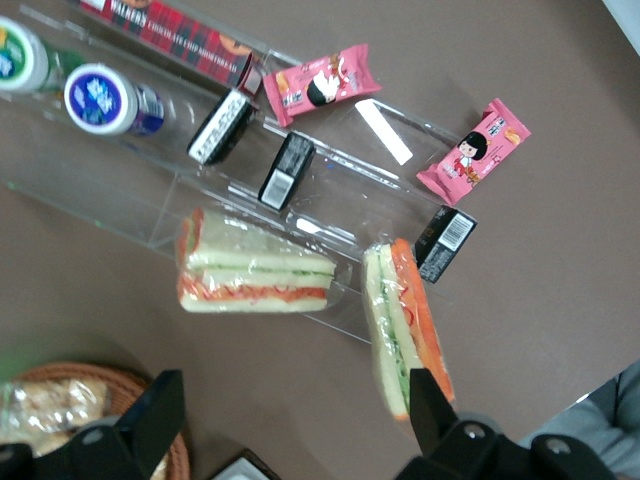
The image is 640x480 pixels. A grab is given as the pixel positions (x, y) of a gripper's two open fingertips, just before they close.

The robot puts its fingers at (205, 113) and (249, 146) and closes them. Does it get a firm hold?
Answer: Yes

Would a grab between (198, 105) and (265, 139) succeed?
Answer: Yes

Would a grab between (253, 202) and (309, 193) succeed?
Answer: No

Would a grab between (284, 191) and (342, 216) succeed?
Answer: No

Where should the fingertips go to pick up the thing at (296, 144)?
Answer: [[265, 160], [310, 186]]

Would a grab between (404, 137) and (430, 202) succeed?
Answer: No

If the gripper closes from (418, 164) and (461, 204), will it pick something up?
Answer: No

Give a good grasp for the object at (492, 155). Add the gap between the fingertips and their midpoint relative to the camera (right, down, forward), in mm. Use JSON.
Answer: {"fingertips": [[440, 140], [498, 170]], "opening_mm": 80, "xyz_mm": [174, -102, 460]}

